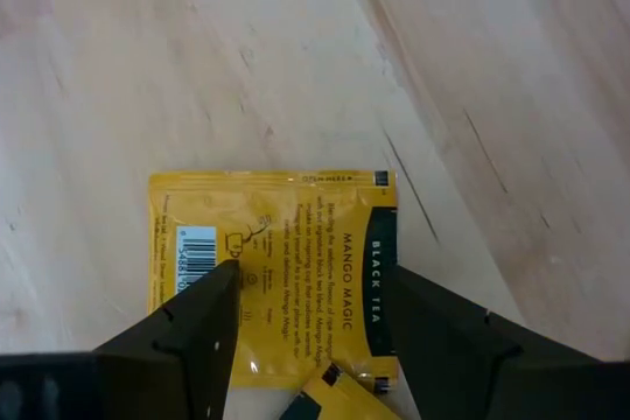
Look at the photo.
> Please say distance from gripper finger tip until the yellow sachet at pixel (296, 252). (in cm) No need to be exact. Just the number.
1
